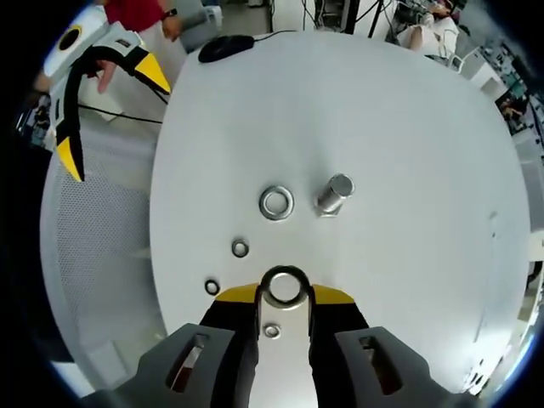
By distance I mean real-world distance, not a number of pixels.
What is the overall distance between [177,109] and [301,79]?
197 mm

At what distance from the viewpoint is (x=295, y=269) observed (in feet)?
0.415

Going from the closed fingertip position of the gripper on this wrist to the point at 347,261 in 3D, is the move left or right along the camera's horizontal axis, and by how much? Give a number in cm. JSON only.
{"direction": "right", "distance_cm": 6.7}

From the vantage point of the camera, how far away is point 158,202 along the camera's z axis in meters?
0.198

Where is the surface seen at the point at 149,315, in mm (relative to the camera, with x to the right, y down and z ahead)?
(-184, 154, 173)

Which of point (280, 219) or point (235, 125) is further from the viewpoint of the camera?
point (235, 125)

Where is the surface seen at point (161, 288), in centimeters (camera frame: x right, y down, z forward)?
(-14.8, 10.2, 17.9)

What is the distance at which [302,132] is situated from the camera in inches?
7.80

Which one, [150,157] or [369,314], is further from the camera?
[150,157]

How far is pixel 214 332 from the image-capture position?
5.5 centimetres

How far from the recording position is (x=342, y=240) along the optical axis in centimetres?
17.5

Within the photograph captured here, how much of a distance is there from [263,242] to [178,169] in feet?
0.471

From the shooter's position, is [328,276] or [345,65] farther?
[345,65]

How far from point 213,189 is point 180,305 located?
0.491 feet

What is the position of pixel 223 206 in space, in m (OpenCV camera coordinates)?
(-0.059, -0.001, 0.190)

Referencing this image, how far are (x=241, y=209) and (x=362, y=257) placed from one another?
0.138 m

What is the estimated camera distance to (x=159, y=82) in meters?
0.177

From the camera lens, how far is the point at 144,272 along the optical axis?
0.187m

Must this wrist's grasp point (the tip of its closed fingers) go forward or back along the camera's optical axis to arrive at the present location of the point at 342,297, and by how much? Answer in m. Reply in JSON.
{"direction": "back", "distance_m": 0.041}

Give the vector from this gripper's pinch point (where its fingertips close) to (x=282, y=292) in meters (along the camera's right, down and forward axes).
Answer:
(0.001, 0.025, 0.045)

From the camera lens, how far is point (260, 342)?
0.531 feet

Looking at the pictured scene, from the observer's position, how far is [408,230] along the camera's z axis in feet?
0.560

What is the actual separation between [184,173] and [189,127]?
0.071 metres

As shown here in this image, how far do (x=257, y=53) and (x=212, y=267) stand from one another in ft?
1.133

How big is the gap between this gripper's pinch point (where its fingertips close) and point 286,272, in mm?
15
